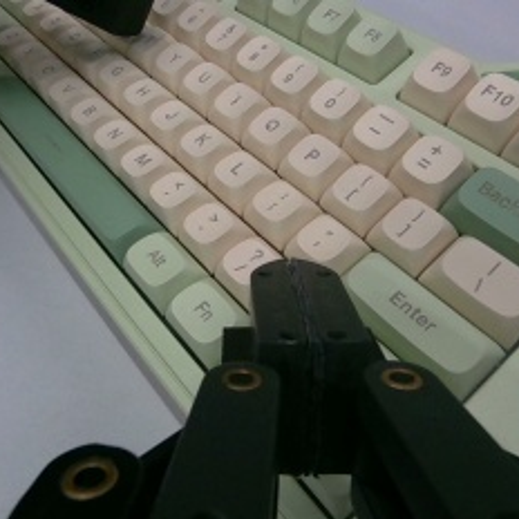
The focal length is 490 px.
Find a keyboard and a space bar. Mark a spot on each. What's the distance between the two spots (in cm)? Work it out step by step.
Keyboard: at (242, 139), depth ≈ 16.3 cm
Space bar: at (117, 218), depth ≈ 15.4 cm
Offset across the image ≈ 4.8 cm
Depth offset = 16.3 - 15.4 = 0.9 cm
Straight-line distance = sqrt(offset across the image^2 + depth offset^2) = sqrt(4.8^2 + 0.9^2) = 4.9 cm
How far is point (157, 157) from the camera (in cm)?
16.3
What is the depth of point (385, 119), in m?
0.145
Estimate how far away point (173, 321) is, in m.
0.133
